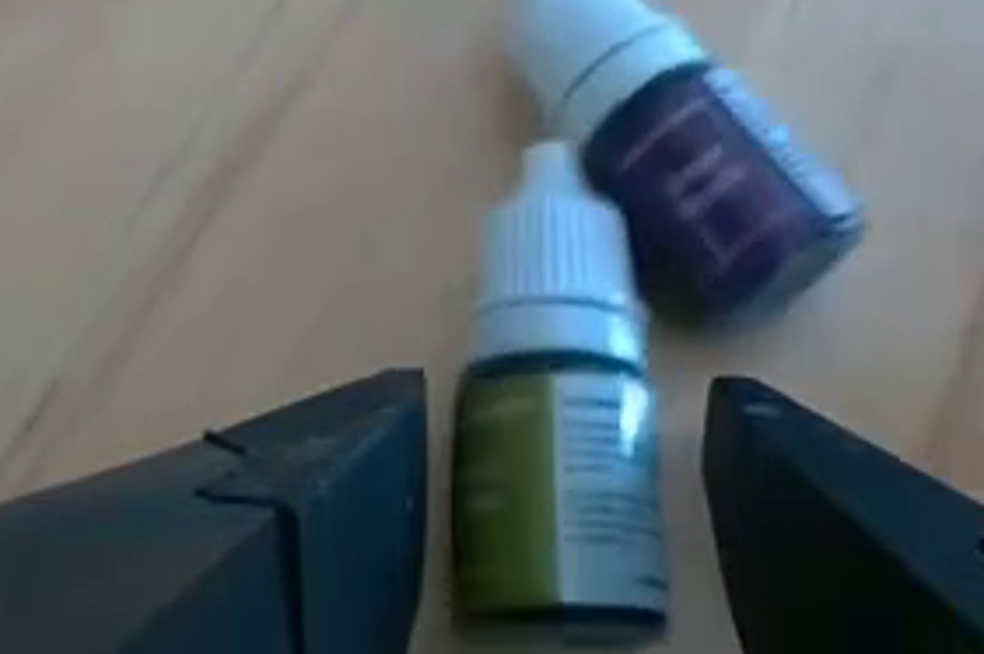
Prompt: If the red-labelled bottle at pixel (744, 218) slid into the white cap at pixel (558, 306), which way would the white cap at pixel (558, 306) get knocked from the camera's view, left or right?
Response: left

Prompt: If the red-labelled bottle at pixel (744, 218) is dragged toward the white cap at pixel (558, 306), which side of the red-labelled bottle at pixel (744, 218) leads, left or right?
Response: left

